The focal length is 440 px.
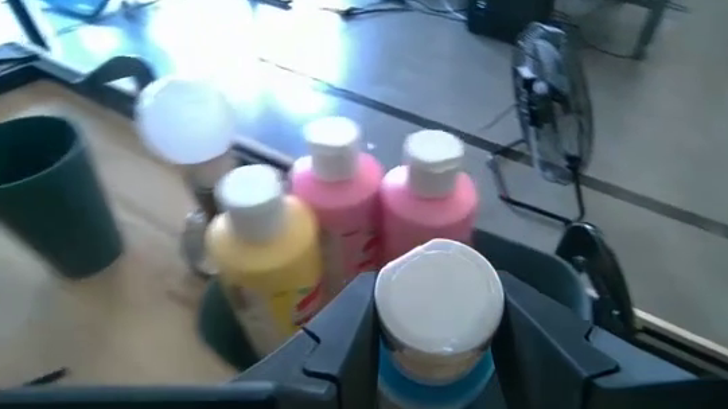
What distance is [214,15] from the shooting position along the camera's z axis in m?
2.828

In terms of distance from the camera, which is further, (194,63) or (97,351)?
(194,63)

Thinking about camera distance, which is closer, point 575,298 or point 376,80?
point 575,298

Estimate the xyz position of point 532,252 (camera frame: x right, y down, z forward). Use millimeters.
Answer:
(108, 31, 270)

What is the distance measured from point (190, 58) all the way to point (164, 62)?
0.130 m

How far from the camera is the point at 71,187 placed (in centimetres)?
30.8

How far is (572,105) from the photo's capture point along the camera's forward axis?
124.0cm

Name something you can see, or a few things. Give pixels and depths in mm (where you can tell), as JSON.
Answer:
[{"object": "teal band", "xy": [432, 392]}, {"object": "yellow bottle", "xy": [267, 261], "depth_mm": 192}]

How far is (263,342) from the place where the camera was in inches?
9.36

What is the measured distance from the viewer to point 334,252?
23.4 cm

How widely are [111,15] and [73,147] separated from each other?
10.015 ft

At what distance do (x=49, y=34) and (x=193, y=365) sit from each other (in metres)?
3.098

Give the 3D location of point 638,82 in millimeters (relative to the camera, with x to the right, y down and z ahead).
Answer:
(1500, -666, 2264)

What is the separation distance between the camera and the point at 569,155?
1.294 metres

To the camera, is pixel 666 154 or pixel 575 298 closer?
pixel 575 298

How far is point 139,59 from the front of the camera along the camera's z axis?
549 millimetres

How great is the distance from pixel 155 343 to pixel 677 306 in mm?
1487

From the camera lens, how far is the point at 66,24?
107.72 inches
